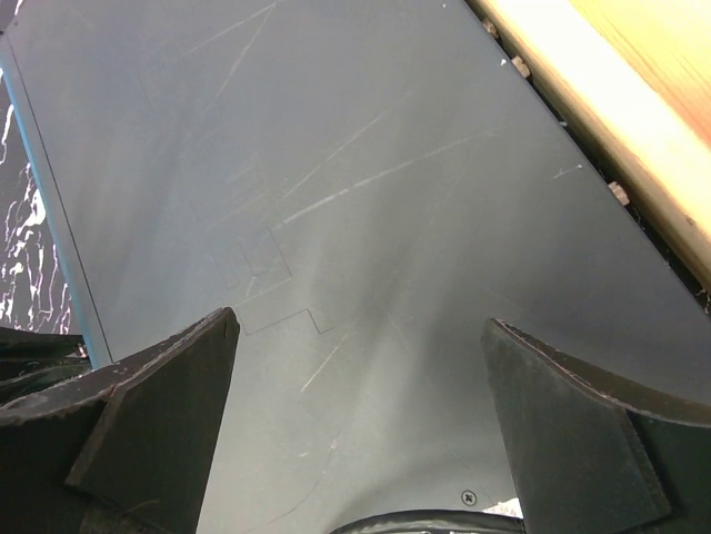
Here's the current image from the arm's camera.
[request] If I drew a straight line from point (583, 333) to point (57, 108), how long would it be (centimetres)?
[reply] 35.9
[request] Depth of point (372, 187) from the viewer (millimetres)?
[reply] 188
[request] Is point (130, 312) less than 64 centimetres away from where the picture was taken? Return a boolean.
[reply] True
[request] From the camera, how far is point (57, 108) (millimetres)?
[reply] 306
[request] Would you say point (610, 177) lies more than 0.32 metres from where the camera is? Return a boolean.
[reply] False
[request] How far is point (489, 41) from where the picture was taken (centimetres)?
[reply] 16.7
